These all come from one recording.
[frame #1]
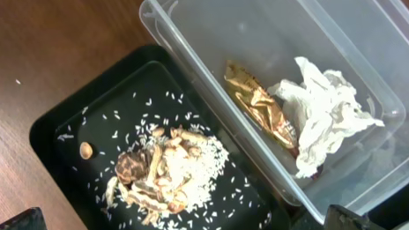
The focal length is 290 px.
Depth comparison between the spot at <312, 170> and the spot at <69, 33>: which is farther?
spot at <69, 33>
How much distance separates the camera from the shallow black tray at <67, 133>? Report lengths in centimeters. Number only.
34.7
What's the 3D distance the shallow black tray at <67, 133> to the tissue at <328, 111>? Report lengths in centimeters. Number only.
30.9
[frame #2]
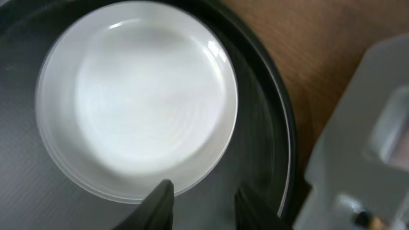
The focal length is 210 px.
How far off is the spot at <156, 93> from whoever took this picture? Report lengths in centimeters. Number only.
21.7
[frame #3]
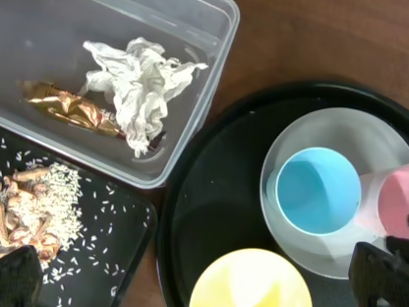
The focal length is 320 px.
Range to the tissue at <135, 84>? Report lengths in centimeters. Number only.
32.5
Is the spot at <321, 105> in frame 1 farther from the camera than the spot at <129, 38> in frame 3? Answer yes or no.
no
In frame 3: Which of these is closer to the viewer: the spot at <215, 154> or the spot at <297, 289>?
spot at <297, 289>
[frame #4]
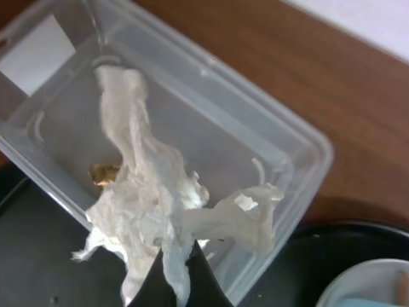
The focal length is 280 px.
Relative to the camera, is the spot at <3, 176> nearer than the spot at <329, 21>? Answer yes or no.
yes
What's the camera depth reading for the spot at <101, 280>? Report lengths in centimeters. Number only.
29.7
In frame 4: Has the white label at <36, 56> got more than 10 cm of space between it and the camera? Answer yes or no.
yes
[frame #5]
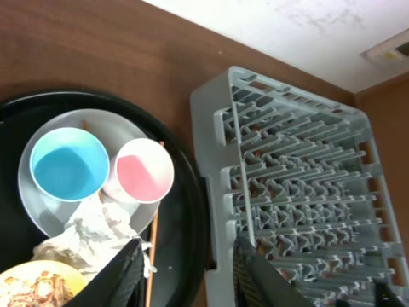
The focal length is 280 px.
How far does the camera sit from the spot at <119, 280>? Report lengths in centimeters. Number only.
6.5
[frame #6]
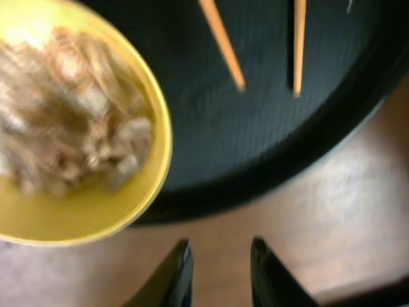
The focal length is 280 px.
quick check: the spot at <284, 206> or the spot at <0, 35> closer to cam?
spot at <0, 35>
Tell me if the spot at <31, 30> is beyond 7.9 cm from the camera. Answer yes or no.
yes
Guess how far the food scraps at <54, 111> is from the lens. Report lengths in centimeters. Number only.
16.9
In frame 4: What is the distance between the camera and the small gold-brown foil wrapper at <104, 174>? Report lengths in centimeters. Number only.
30.5
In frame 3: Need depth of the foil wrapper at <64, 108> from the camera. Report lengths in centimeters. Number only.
33.8
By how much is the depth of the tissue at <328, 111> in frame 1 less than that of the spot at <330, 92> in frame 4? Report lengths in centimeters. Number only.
6.0
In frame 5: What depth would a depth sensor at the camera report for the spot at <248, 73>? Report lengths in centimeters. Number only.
47.9
